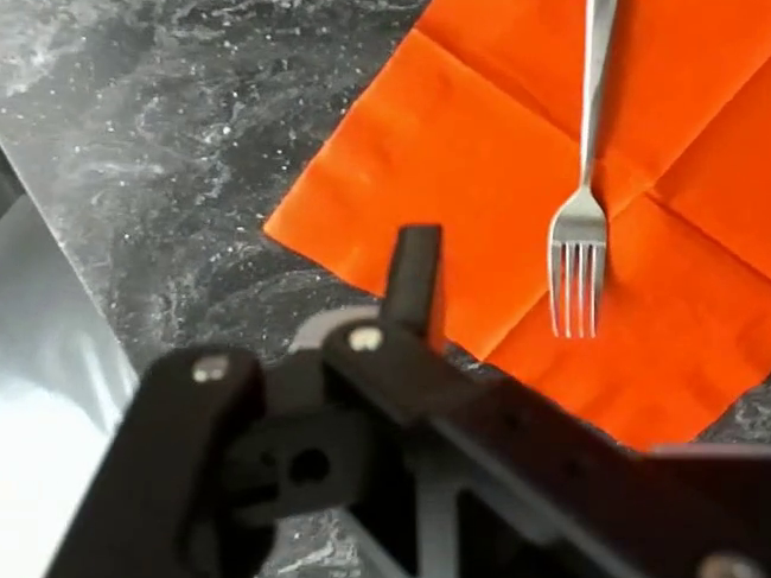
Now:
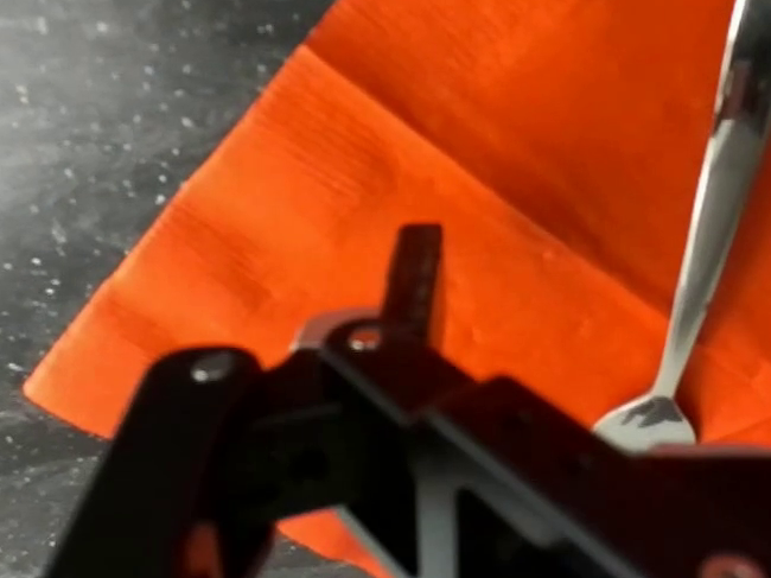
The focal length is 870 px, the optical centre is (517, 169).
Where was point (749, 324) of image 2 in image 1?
[620, 144]
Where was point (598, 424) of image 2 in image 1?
[556, 212]
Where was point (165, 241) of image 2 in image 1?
[344, 134]
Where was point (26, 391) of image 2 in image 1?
[265, 230]
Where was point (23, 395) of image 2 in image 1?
[262, 233]
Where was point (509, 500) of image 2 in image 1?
on the gripper
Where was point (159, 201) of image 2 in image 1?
[342, 112]
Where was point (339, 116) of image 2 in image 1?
[427, 60]
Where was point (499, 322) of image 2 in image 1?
[504, 159]
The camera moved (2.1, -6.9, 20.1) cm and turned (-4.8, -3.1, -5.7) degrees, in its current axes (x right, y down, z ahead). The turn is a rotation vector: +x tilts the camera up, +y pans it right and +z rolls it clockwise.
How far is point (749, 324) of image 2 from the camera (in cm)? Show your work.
Same point in image 1: (620, 144)
Lens distortion: small
Corrected for the turn = (620, 144) rotated by (4.8, 3.1, 5.7) degrees = (674, 83)
Disparity in y = 83 − 324 = -241 px
Pixels from centre = 83 − 169 = -86 px
Depth = (focal length × move down − pixels from centre × move ahead) / disparity = (870 × (-6.9) − (-86) × 20.1) / (-241) = (-6003 − (-1728.6)) / (-241) = -4274.4 / (-241) = 17.7 cm
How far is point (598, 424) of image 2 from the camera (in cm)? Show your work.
Same point in image 1: (556, 212)
Lens distortion: small
Corrected for the turn = (556, 212) rotated by (4.8, 3.1, 5.7) degrees = (602, 145)
Disparity in y = 145 − 424 = -279 px
Pixels from centre = 145 − 169 = -24 px
Depth = (focal length × move down − pixels from centre × move ahead) / disparity = (870 × (-6.9) − (-24) × 20.1) / (-279) = (-6003 − (-482.4)) / (-279) = -5520.6 / (-279) = 19.8 cm
